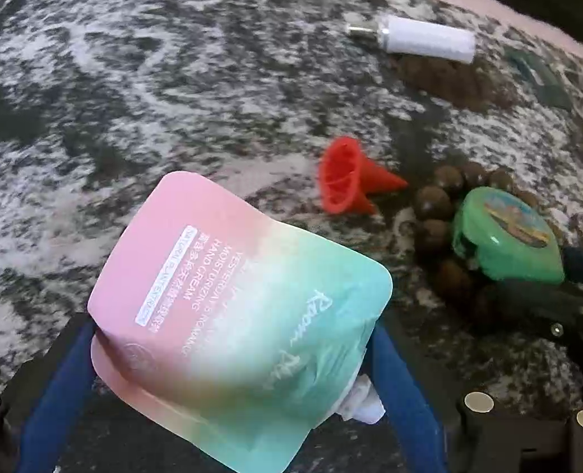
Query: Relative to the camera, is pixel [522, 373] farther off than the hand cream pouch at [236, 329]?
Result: yes
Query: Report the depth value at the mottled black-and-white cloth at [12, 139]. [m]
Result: approximately 0.147 meters
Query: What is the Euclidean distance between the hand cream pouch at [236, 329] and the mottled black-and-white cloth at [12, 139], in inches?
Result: approximately 5.9 inches
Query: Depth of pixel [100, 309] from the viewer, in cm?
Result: approximately 9.7 centimeters
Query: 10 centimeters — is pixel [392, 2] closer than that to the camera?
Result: no
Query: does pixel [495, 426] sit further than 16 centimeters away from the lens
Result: no
